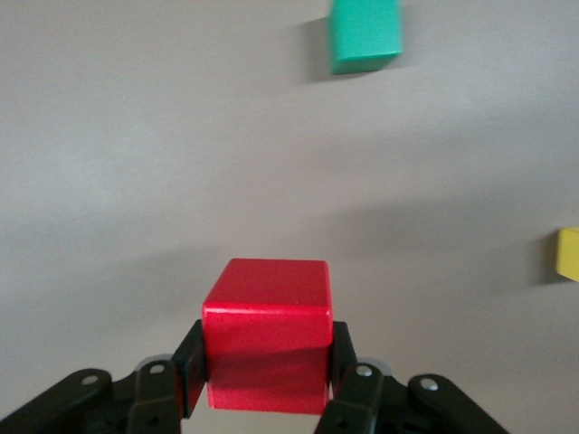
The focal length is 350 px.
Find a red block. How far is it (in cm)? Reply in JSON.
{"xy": [268, 330], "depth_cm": 13.3}
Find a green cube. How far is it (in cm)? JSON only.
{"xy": [365, 27], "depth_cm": 26.8}
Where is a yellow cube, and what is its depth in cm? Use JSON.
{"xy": [565, 264], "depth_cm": 35.2}
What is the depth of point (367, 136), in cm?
33.1
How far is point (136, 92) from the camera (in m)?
0.32
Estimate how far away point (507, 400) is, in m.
0.39
